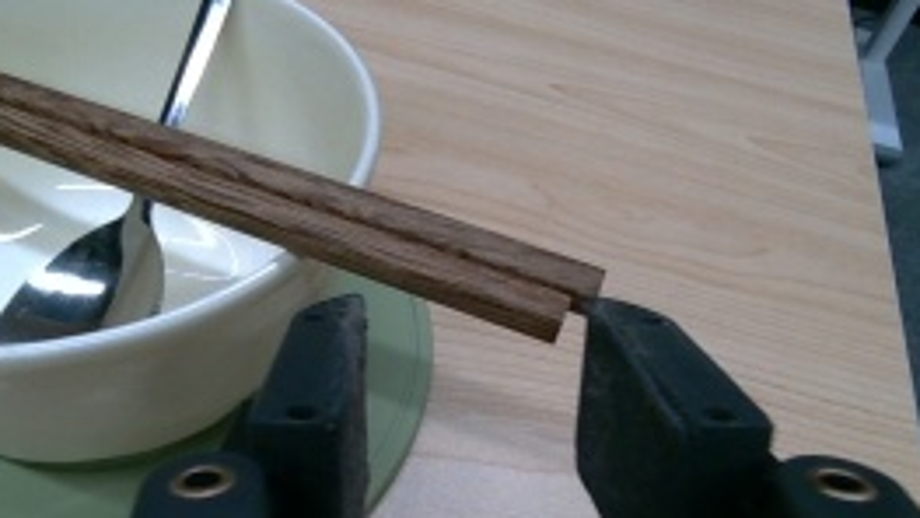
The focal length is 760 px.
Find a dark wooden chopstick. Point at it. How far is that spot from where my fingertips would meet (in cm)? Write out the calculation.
Where the fingertips would meet: at (471, 380), depth: about 11.2 cm
Dark wooden chopstick: at (390, 239), depth: about 9.6 cm
Forward = object depth - fingertip depth = 9.6 - 11.2 = -1.6 cm
Right of the fingertips: about -1.2 cm
Down from the fingertips: about -1.9 cm
Total distance = sqrt(forward^2 + right^2 + down^2) = sqrt((-1.6)^2 + (-1.2)^2 + (-1.9)^2) = 2.8 cm
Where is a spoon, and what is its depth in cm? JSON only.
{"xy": [96, 292], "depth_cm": 16.0}
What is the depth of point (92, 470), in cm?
16.5
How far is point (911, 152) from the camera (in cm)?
143.9
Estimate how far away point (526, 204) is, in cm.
24.2
